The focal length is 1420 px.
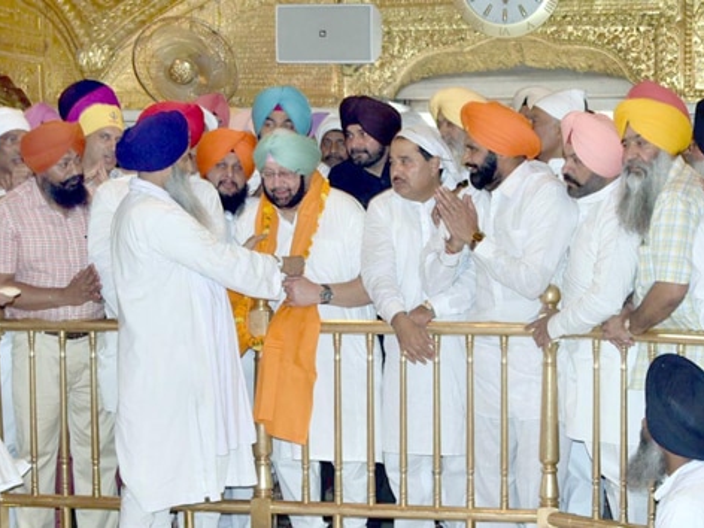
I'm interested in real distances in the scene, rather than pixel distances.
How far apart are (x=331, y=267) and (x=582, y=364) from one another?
3.39ft

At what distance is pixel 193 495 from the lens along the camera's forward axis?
4.89 m

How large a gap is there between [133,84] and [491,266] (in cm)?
667

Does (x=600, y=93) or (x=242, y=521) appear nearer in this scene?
(x=242, y=521)

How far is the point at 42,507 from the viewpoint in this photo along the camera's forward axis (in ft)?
18.0

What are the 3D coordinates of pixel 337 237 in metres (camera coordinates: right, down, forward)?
(-0.05, -0.10, 5.41)

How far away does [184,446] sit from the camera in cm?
486

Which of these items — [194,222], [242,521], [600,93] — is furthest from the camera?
[600,93]

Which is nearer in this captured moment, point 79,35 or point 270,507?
point 270,507

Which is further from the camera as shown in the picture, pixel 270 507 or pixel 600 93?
pixel 600 93

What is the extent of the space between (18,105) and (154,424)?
612 cm

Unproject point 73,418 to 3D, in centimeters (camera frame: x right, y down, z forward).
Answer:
(-110, 61, 560)

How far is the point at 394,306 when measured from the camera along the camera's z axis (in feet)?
16.7

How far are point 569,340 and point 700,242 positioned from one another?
25.6 inches

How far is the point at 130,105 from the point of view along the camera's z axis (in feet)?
36.7

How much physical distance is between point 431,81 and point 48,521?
5.96m

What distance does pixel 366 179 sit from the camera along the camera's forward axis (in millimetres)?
6114

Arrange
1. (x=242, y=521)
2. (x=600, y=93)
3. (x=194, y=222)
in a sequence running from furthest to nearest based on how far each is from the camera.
(x=600, y=93), (x=242, y=521), (x=194, y=222)

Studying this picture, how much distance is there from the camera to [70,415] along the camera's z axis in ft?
18.4

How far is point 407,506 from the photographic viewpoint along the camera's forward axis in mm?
5078

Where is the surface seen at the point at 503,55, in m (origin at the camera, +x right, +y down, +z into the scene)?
(1.13, -1.55, 10.59)

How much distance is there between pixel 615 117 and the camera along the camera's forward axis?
16.5 ft

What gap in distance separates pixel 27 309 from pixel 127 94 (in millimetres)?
5909
